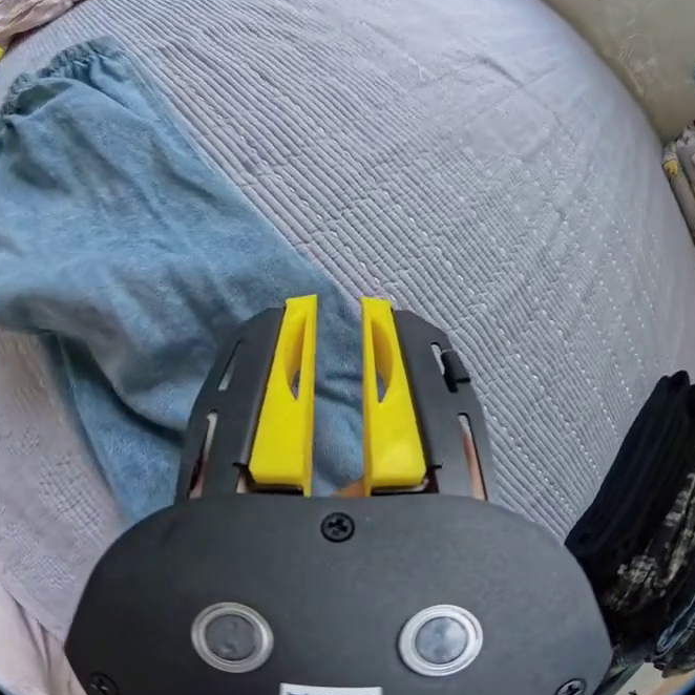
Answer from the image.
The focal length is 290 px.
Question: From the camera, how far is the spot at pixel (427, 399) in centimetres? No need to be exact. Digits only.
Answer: 8

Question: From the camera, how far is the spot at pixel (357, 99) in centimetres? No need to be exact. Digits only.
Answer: 20

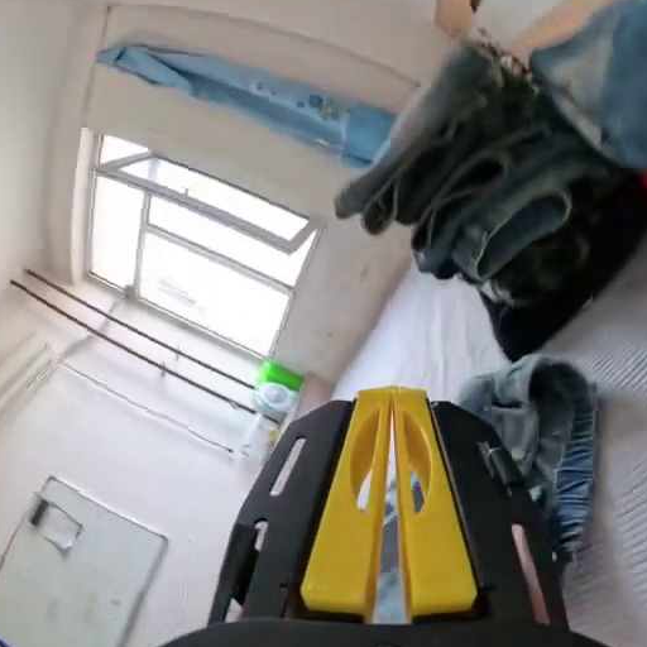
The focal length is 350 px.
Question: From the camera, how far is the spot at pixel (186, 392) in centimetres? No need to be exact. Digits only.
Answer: 277

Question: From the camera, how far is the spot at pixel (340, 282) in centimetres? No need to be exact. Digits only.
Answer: 251

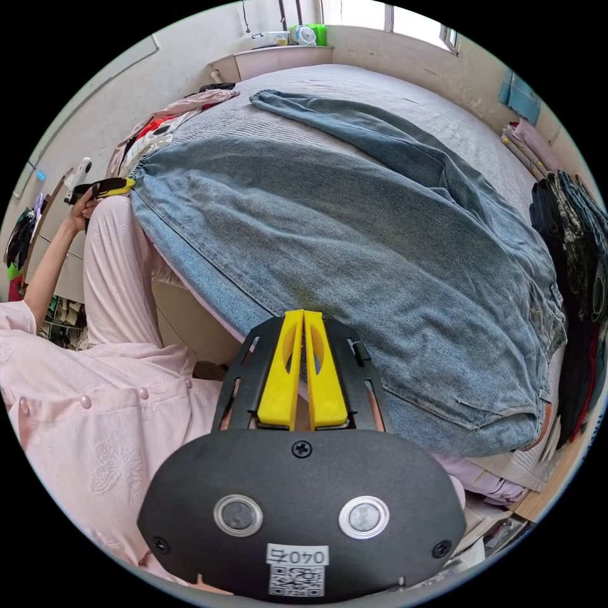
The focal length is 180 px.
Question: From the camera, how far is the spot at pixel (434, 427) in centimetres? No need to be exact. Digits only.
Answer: 14

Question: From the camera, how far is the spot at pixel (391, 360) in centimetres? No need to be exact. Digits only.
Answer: 16

